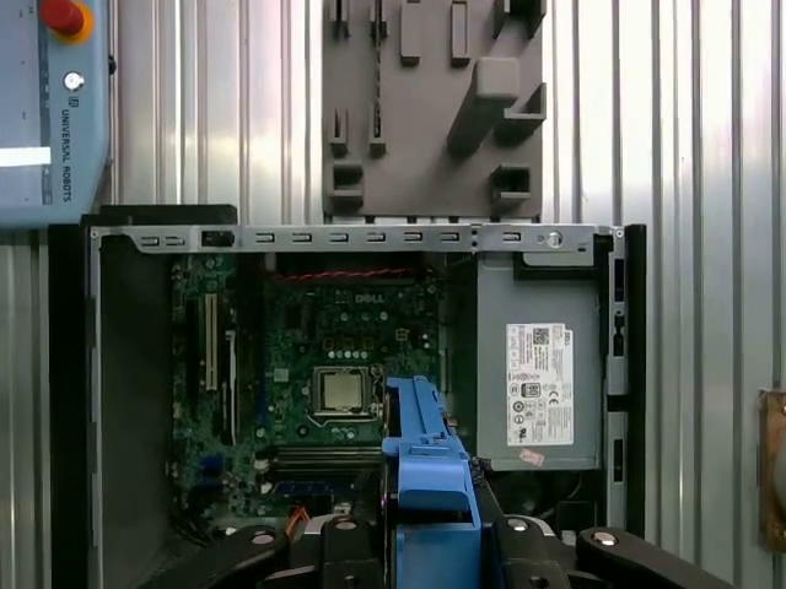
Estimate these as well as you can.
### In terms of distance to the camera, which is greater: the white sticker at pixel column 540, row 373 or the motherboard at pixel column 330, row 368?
motherboard

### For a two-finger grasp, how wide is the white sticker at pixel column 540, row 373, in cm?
4.2

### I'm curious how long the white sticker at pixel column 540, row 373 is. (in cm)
7.7

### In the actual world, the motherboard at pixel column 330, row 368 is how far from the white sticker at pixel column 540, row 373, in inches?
7.9

